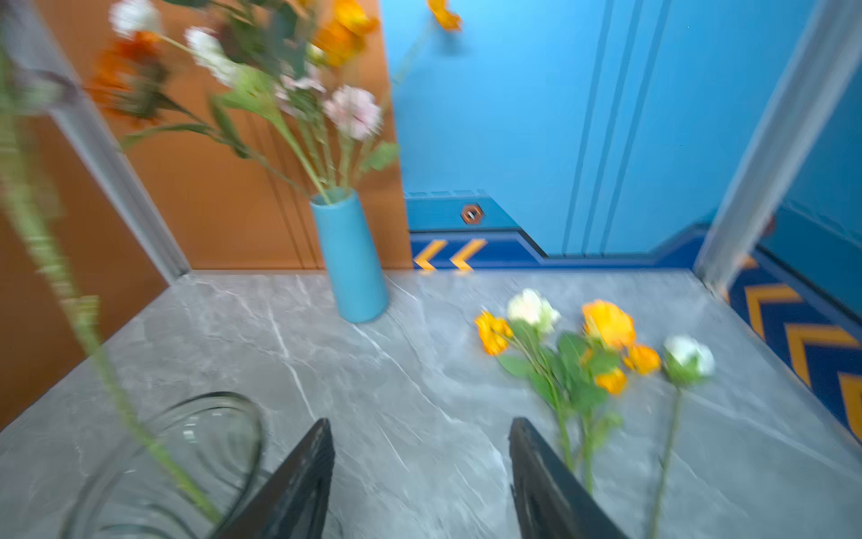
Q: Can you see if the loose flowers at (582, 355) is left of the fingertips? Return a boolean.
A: False
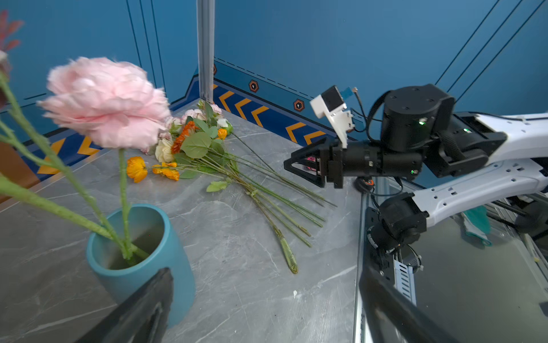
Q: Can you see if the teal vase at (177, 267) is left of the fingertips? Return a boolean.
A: True
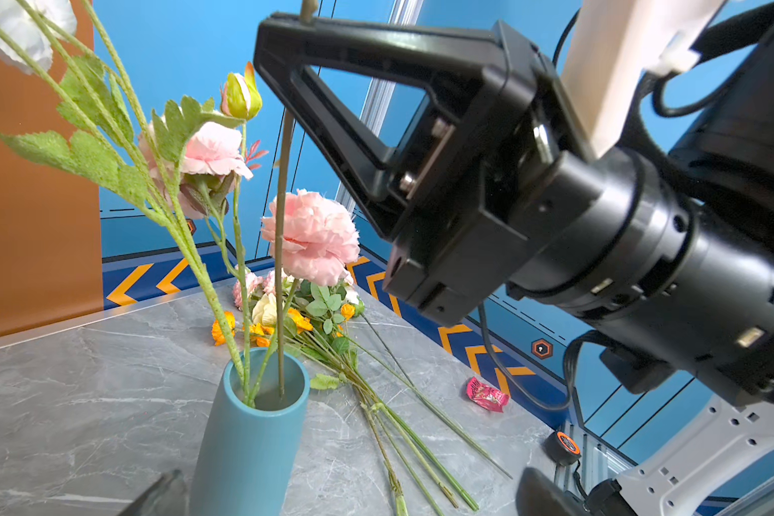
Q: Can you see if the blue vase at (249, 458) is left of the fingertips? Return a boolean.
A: True
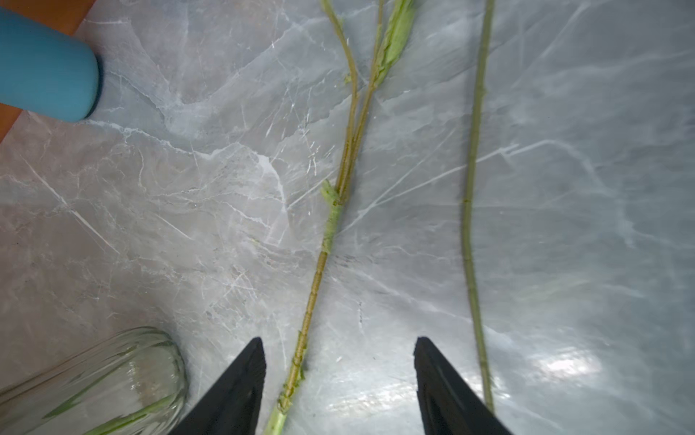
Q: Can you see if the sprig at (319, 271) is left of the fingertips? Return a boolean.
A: True
